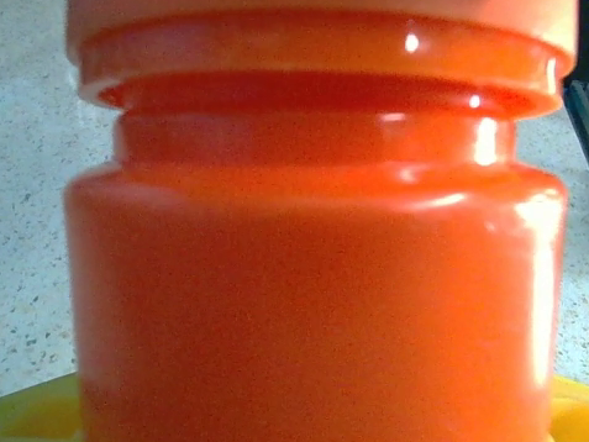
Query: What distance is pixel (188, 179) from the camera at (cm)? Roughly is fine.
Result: 5 centimetres.
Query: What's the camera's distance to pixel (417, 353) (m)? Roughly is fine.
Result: 0.05 metres.
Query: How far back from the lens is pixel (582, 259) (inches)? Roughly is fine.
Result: 13 inches.
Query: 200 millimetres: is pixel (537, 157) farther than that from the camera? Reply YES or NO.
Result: YES.
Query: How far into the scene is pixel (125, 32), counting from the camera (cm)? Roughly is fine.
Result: 5 centimetres.
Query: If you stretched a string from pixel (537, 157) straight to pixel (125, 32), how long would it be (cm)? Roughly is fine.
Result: 47 centimetres.
